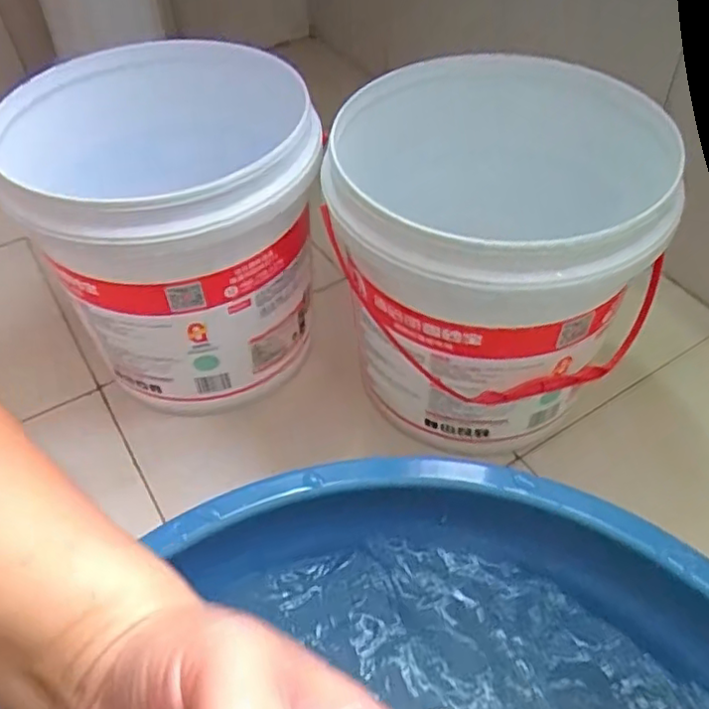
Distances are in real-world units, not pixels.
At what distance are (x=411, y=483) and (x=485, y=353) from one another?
131mm

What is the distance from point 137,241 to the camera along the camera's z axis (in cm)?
47.3

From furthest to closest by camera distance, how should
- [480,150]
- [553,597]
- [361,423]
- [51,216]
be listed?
1. [361,423]
2. [480,150]
3. [51,216]
4. [553,597]

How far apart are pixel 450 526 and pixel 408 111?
0.353 m

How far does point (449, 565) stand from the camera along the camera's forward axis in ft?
1.411

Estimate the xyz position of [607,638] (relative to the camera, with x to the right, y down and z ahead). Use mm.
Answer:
(156, 175, 409)

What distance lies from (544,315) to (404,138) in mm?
222

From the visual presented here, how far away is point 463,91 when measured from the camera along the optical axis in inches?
22.86

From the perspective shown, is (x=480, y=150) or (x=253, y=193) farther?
(x=480, y=150)

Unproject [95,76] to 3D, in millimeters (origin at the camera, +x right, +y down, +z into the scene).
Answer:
(-246, -264, 627)

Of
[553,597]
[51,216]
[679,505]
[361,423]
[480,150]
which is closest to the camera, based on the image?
[553,597]

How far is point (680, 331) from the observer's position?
707 mm

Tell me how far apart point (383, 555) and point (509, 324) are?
184 millimetres

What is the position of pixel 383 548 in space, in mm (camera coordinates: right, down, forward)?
(19, 128, 435)

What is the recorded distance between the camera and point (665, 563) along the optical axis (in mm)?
382

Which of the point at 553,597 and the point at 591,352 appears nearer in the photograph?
the point at 553,597

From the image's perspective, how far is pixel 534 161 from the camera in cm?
63.2

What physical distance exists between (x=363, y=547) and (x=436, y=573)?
5.0 centimetres

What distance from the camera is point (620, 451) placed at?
1.959 ft

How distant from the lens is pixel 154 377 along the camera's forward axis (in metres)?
0.613

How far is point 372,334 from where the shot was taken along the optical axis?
0.563m

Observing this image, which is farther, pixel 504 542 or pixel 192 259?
pixel 192 259
